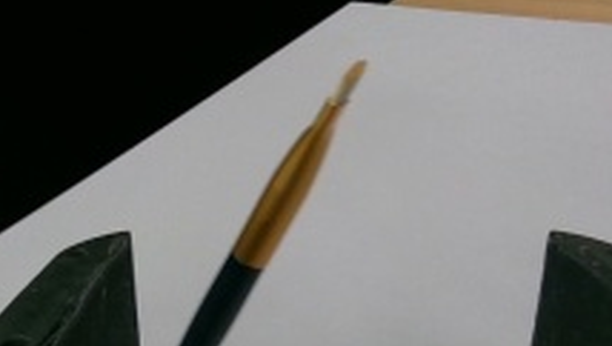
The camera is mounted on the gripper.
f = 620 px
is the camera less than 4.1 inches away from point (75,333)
Yes
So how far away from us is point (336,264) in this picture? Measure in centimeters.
30.7 centimeters
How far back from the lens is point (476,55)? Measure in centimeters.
43.8 centimeters
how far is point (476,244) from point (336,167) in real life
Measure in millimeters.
114 millimeters
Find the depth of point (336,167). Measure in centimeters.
37.9 centimeters
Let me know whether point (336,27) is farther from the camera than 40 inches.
No
